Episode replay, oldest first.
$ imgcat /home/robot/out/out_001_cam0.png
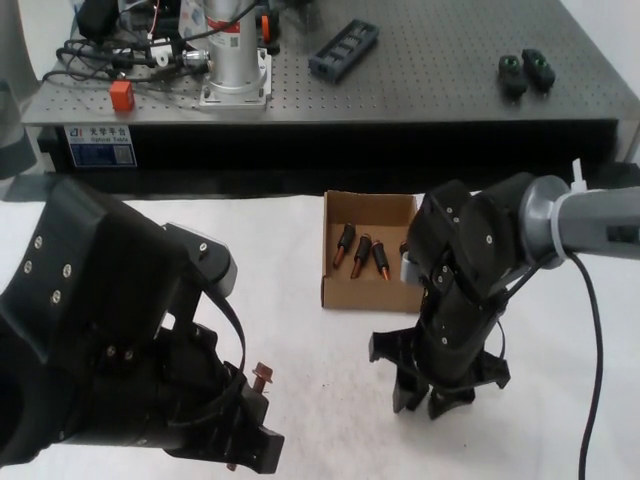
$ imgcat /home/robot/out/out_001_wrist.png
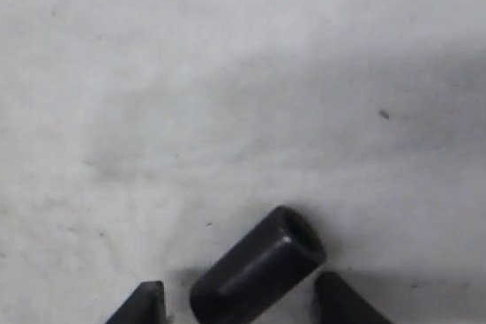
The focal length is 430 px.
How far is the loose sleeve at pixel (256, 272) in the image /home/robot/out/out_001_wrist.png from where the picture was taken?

~4.1 inches

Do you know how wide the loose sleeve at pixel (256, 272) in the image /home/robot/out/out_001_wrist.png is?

~0.7 inches

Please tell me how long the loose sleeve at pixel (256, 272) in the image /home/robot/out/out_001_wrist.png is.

~1.5 inches

